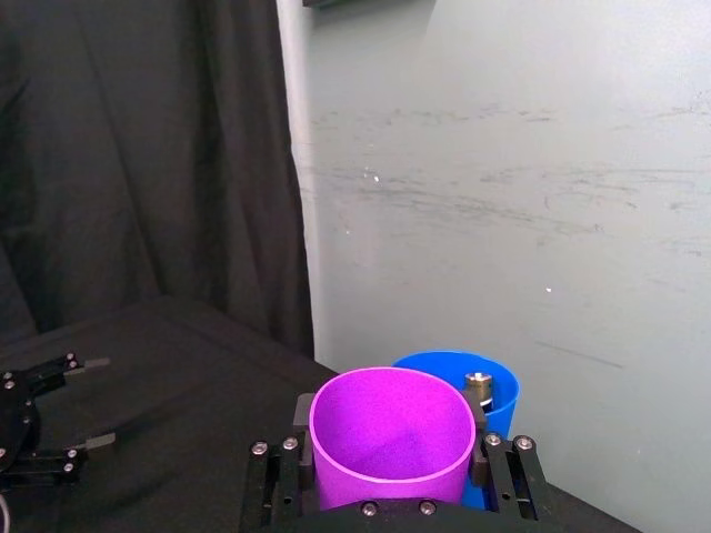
**Question:** What's the range from the camera to point (468, 64)?
**Answer:** 0.608 m.

**Question:** How much further from the lens than point (503, 501) is point (528, 128)?
**Answer:** 0.454 m.

**Question:** What's the distance between point (97, 363) and point (528, 128)?
**Answer:** 0.561 m.

**Question:** depth check: point (567, 499) vs point (410, 248), which is farther
**Answer:** Point (410, 248).

**Question:** Judging from the image, how far is point (468, 64) from point (567, 499)?
**Answer:** 0.536 m.

